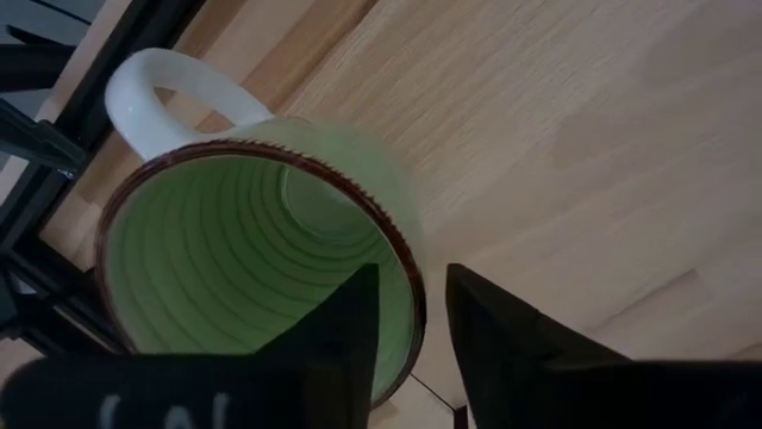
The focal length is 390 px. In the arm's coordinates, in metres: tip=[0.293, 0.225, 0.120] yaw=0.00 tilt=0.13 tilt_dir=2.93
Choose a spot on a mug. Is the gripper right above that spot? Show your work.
Mug: pixel (249, 262)
Where the gripper would land: (428, 200)
Offset right in the picture ~ -0.066 m
Offset up in the picture ~ -0.009 m
Picture right, in the arm's axes = (cos(yaw), sin(yaw)) = (cos(0.00), sin(0.00)) = (1.000, 0.000)
Picture up, in the arm's axes = (-sin(yaw), cos(yaw)) = (0.000, 1.000)
Move = offset right * picture right + offset up * picture up = -0.066 * (1.000, 0.000) + (-0.009) * (0.000, 1.000) = (-0.066, -0.009) m
New position = tip + move = (0.293, 0.225) + (-0.066, -0.009) = (0.227, 0.216) m
Distance to move = sqrt((-0.066)**2 + (-0.009)**2) = 0.067 m
Lined up (within 0.02 m)? 0.067 >= 0.02, so no
